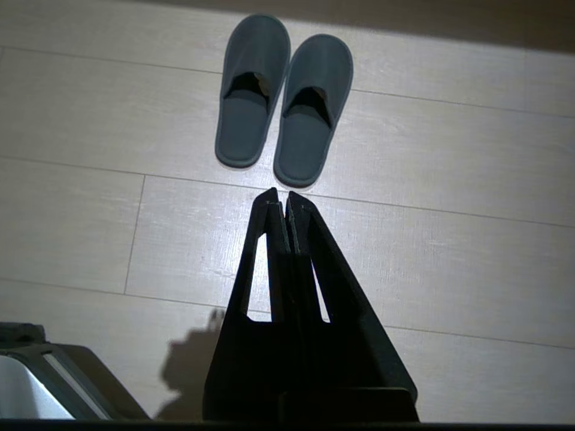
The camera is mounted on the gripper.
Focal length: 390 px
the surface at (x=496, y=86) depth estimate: 71.5 centimeters
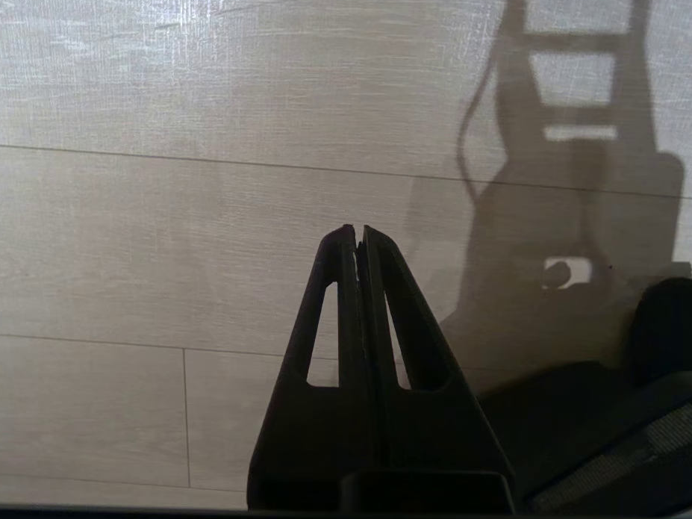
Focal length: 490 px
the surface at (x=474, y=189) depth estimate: 44.5 centimeters
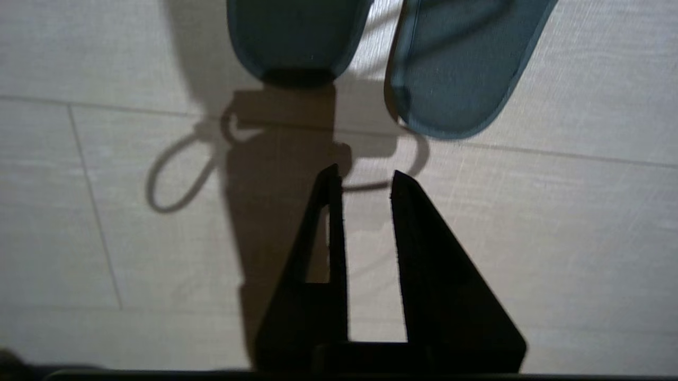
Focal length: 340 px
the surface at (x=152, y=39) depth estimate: 20.6 centimeters
